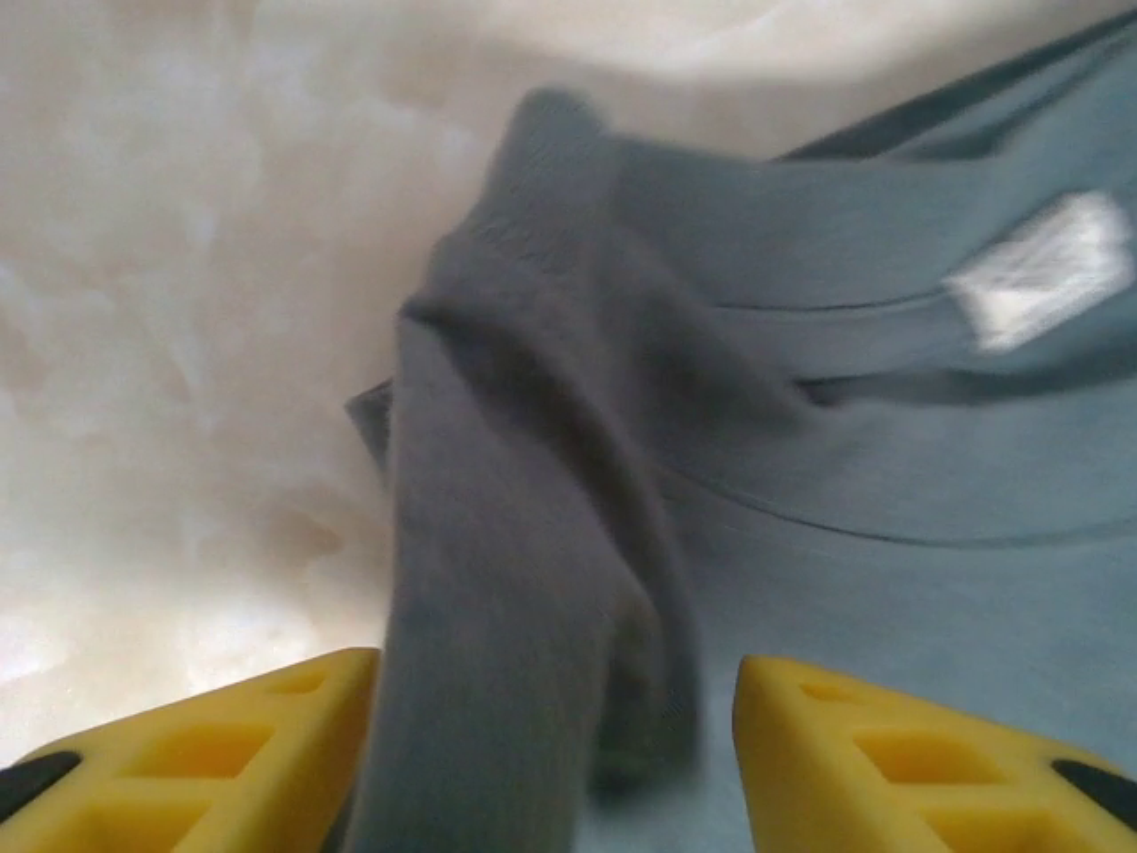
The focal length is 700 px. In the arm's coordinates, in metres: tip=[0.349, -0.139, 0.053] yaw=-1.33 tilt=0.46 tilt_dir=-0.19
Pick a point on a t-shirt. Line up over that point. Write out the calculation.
T-shirt: pixel (716, 409)
Going straight down, the gripper lands at: (525, 614)
Gap right in the picture ≈ 0.035 m
Gap up in the picture ≈ 0.037 m
Picture right, in the arm's axes = (cos(yaw), sin(yaw)) = (cos(-1.33), sin(-1.33)) = (0.238, -0.971)
Picture up, in the arm's axes = (-sin(yaw), cos(yaw)) = (0.971, 0.238)
Move = gap right × picture right + gap up × picture up = 0.035 × (0.238, -0.971) + 0.037 × (0.971, 0.238) = (0.044, -0.025) m
New position = tip + move = (0.349, -0.139) + (0.044, -0.025) = (0.393, -0.164) m
Distance to move = √(0.044² + (-0.025)²) = 0.051 m
Lined up before the move (within 0.02 m)? 0.051 ≥ 0.02, so no
